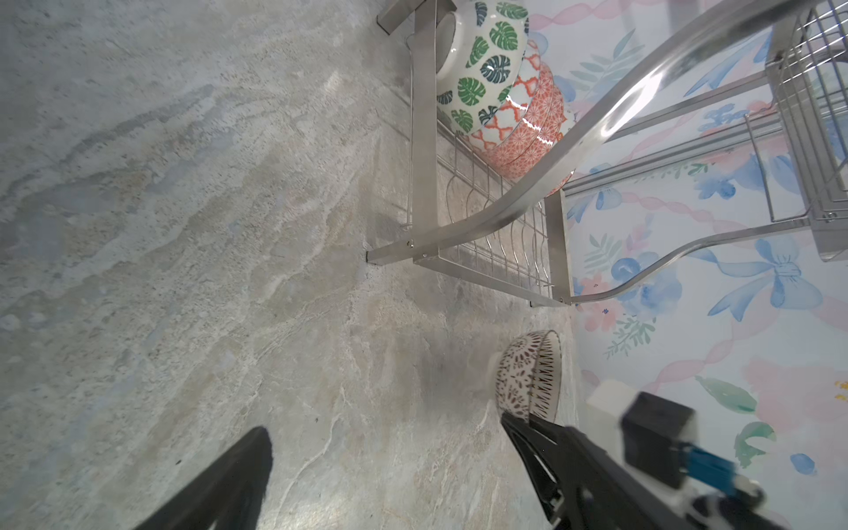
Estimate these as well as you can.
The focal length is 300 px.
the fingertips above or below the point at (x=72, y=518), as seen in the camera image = Above.
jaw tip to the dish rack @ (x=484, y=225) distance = 14.1 centimeters.
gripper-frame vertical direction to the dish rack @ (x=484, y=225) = Up.
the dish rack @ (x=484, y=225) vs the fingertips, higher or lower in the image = Higher.
